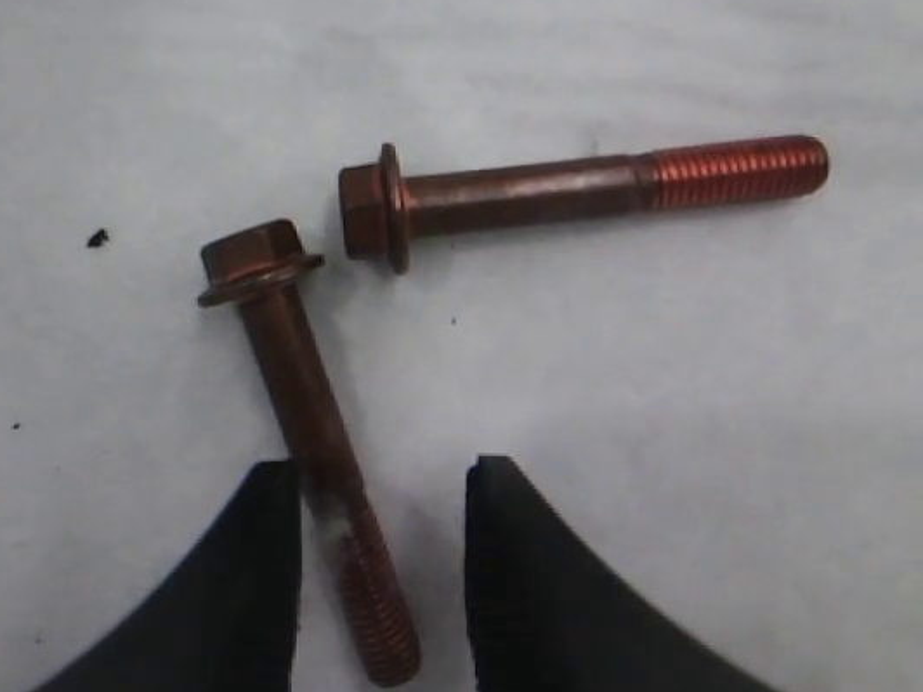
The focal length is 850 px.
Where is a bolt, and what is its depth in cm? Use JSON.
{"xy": [254, 267], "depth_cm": 13.3}
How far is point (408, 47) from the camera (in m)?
0.145
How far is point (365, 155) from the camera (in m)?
0.146
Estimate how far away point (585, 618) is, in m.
0.073
